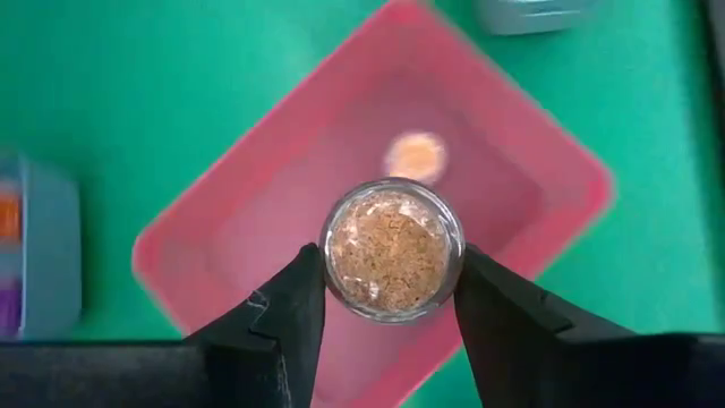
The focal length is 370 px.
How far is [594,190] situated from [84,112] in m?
0.414

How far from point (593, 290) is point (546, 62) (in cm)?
18.0

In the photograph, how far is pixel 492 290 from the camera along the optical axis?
0.083m

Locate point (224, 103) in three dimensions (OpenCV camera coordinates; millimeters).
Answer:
(-117, -85, 318)

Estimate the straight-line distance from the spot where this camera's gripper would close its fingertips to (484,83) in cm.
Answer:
17.8

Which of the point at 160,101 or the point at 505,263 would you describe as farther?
the point at 160,101

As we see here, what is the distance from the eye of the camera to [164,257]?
25.4 cm

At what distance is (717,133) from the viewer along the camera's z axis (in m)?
0.270

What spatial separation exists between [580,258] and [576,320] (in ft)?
0.796

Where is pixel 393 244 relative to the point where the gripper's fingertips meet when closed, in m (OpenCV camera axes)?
(-0.002, -0.007, -0.012)

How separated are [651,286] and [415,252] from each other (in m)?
0.265

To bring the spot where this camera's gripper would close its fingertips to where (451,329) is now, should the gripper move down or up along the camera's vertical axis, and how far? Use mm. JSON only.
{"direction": "down", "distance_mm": 62}

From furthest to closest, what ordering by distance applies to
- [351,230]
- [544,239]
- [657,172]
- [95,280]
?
[95,280] → [657,172] → [544,239] → [351,230]

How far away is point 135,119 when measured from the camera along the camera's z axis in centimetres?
32.6

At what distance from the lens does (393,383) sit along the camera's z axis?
0.237 m

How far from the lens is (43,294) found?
0.262m

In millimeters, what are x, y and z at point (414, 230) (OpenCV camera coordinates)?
(14, 7, 97)

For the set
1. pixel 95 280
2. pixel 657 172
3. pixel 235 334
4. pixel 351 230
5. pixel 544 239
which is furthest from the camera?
pixel 95 280

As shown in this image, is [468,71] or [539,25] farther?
[539,25]

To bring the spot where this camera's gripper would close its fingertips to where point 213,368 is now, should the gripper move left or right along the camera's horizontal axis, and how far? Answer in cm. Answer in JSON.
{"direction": "left", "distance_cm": 2.5}

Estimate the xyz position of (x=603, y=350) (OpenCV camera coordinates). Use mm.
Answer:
(35, 22, 53)

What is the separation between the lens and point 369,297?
0.313ft

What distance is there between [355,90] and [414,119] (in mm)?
53

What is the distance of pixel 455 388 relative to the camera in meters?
0.271

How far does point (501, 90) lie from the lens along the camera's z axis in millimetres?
234

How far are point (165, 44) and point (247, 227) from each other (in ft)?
0.612
